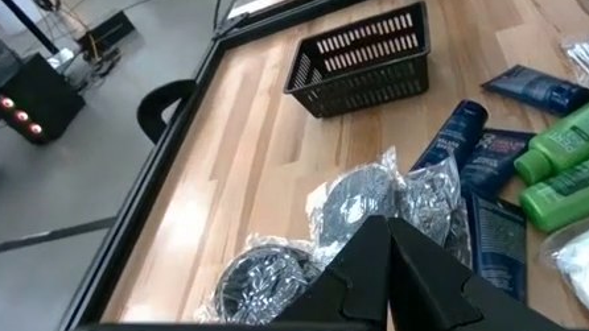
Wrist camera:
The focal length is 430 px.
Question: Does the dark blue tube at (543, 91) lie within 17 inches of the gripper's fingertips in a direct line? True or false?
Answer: true

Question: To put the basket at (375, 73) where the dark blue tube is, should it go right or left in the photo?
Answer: right

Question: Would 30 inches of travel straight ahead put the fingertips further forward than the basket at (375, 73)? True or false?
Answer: true

